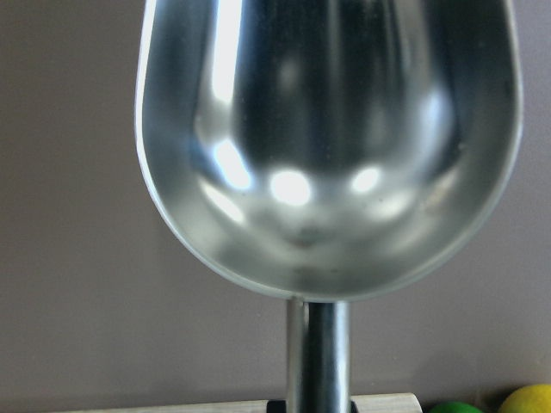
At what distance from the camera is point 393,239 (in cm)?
13.9

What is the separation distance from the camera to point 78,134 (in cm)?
18.3

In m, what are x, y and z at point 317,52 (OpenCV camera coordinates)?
(0.015, -0.056, 0.144)

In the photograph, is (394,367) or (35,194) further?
(394,367)

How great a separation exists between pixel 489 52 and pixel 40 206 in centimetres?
20.8

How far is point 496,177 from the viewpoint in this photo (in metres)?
0.14

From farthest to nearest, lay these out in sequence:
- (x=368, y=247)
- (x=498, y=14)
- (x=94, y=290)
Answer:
(x=94, y=290), (x=498, y=14), (x=368, y=247)

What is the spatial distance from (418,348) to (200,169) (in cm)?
19.0

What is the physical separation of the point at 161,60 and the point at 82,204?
0.324 ft

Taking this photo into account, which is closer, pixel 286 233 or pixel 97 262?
pixel 286 233

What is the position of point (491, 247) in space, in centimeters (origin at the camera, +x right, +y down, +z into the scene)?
(12.3, 2.4, 22.8)

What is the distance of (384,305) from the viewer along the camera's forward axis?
0.23 meters

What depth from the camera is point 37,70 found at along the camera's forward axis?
17.3cm

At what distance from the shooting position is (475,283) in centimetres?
23.6

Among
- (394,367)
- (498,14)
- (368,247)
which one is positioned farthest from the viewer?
(394,367)

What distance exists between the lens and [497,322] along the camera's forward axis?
24.8 centimetres

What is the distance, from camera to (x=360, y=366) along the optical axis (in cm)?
24.8

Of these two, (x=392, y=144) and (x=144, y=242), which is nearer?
(x=392, y=144)

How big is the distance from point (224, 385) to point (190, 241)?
153mm

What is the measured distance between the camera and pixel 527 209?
222 millimetres

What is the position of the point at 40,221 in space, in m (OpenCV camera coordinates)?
(-0.116, 0.008, 0.196)

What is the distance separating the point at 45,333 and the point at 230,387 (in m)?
0.11

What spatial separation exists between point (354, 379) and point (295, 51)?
20.1cm
